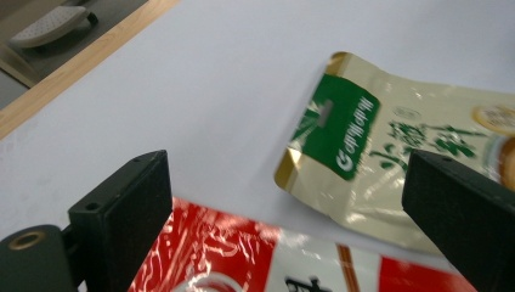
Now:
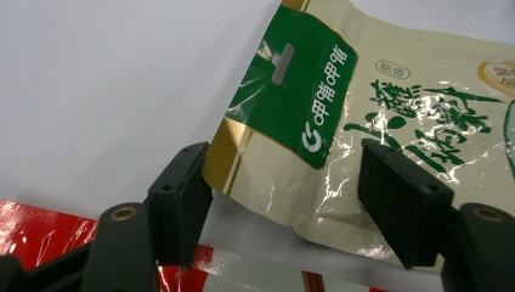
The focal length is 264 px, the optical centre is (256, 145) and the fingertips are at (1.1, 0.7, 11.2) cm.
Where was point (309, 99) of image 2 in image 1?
[343, 135]
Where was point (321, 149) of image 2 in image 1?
[351, 168]
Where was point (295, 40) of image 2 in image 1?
[333, 97]
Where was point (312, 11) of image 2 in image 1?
[346, 75]
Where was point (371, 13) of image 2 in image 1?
[392, 72]
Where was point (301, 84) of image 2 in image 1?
[338, 126]
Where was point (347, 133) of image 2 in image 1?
[371, 158]
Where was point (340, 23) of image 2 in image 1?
[367, 82]
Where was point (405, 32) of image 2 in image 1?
[418, 85]
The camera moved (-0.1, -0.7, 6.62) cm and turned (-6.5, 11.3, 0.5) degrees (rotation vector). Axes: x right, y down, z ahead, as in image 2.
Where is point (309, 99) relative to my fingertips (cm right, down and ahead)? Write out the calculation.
Same point in image 1: (343, 135)
Lens distortion: small
With the camera's turn undone = (343, 135) rotated by (6.5, -11.3, -0.5) degrees = (288, 105)
Disparity in x = 288 - 309 = -21 px
Pixels from centre = 288 - 256 = 32 px
Depth = (focal length * move right - pixels from centre * move ahead) / disparity = (264 * (-0.1) - 32 * 6.62) / (-21) = (-26.4 - 211.84) / (-21) = -238.24 / (-21) = 11.3 cm
Right of the camera = (x - centre x) * depth / focal length = (309 - 256) * 11.3 / 264 = 2.3 cm
Down from the camera = (y - centre y) * depth / focal length = (99 - 145) * 11.3 / 264 = -2.0 cm
Offset = (right, down, depth) - fingertips = (2.3, -2.0, 11.3) - (1.1, 0.7, 11.2) = (1.2, -2.7, 0.1) cm
If I closed now, would that point be between the fingertips? no
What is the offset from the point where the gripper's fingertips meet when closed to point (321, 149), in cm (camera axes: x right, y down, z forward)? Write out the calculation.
Same point in image 1: (351, 168)
Lens distortion: small
With the camera's turn undone = (351, 168) rotated by (6.5, -11.3, -0.5) degrees = (295, 137)
Disparity in x = 295 - 321 = -26 px
Pixels from centre = 295 - 256 = 39 px
Depth = (focal length * move right - pixels from centre * move ahead) / disparity = (264 * (-0.1) - 39 * 6.62) / (-26) = (-26.4 - 258.18) / (-26) = -284.58 / (-26) = 10.9 cm
Right of the camera = (x - centre x) * depth / focal length = (321 - 256) * 10.9 / 264 = 2.7 cm
Down from the camera = (y - centre y) * depth / focal length = (149 - 145) * 10.9 / 264 = 0.2 cm
Offset = (right, down, depth) - fingertips = (2.7, 0.2, 10.9) - (1.1, 0.7, 11.2) = (1.6, -0.5, -0.3) cm
If I closed now, would that point be between the fingertips? yes
